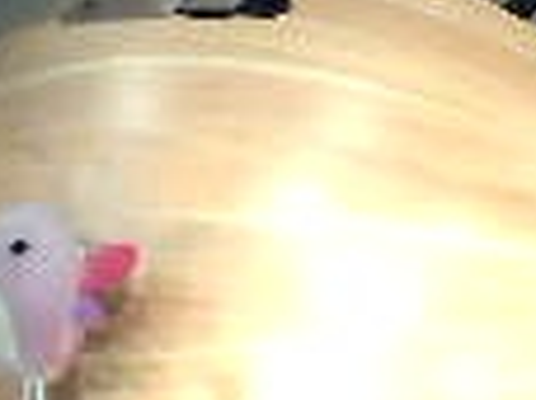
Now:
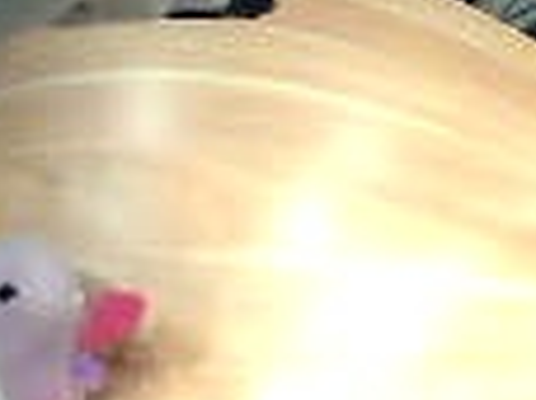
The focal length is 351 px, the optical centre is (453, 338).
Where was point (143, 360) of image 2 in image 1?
[139, 309]
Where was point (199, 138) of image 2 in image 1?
[192, 114]
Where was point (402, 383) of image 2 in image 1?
[380, 329]
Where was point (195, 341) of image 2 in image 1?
[190, 290]
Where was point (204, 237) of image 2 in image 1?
[199, 201]
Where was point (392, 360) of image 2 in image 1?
[371, 307]
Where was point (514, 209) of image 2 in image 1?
[487, 171]
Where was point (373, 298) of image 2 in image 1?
[352, 252]
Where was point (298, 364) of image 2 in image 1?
[284, 311]
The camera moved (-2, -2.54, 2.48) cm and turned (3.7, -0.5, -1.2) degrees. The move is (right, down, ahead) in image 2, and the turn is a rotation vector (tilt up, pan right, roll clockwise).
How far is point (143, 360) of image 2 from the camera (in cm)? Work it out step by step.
Match in image 1: (139, 309)
Lens distortion: too large to triangulate
Depth by eye ≈ 18.3 cm
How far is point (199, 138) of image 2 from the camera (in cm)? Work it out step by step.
Match in image 1: (192, 114)
Lens distortion: too large to triangulate
Depth by eye ≈ 20.7 cm
